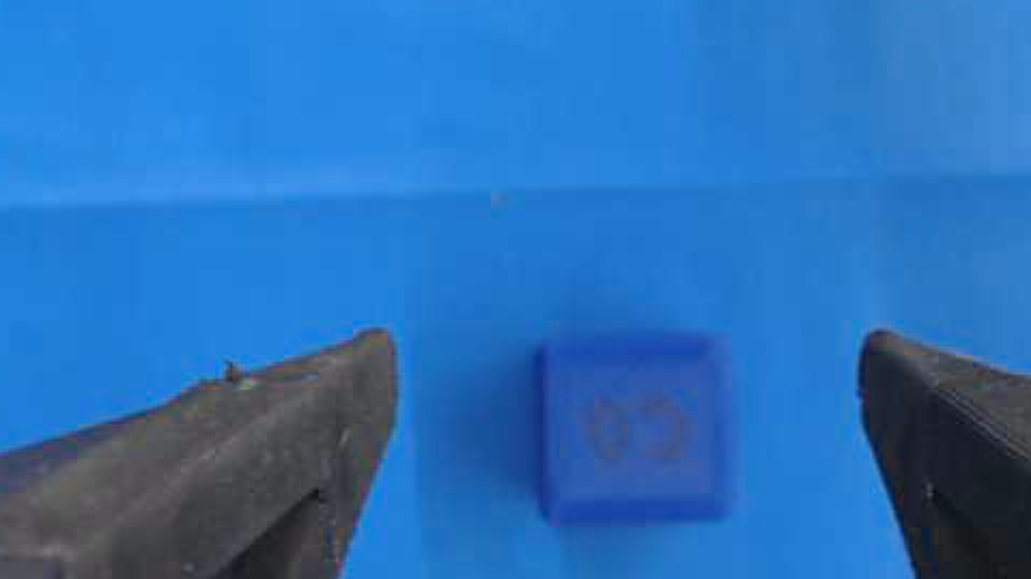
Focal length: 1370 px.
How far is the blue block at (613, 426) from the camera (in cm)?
28.3
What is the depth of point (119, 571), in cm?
9.5
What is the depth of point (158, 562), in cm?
10.1
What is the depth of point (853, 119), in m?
0.329
